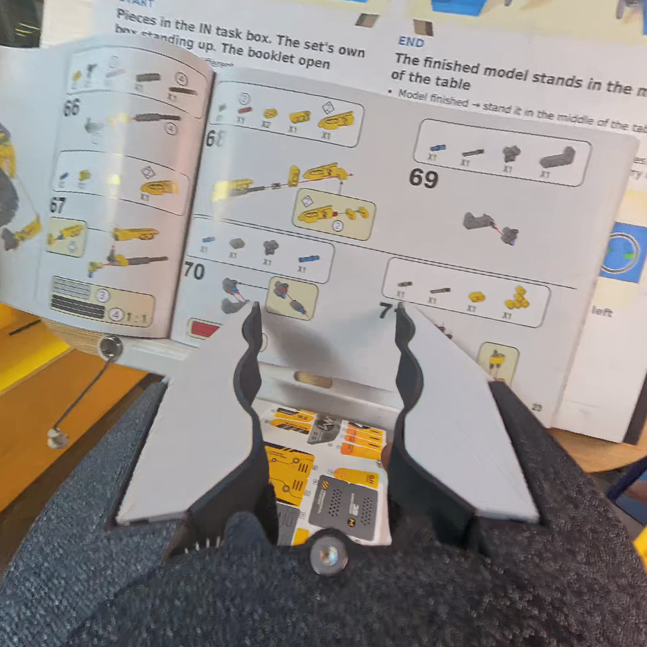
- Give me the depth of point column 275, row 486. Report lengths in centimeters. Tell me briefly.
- It's 27.1 cm away.
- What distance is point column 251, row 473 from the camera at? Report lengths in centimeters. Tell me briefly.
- That's 6.9 cm.
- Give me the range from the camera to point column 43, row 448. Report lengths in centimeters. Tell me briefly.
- The depth is 26.4 cm.
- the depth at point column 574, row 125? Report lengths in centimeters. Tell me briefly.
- Around 12.9 cm.
